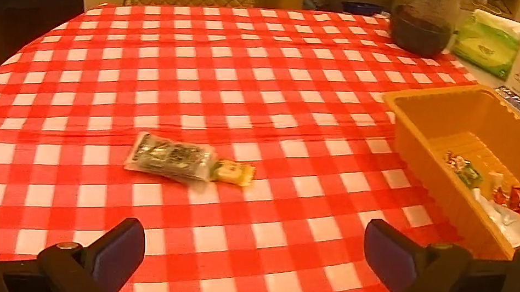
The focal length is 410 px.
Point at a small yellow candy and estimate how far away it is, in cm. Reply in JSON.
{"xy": [233, 172], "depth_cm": 41.3}
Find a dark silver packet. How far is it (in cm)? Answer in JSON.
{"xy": [170, 157], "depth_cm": 40.3}
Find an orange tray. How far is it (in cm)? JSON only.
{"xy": [431, 102], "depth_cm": 49.0}
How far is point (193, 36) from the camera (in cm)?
65.3
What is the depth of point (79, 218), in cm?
35.0
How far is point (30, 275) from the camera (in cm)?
8.4
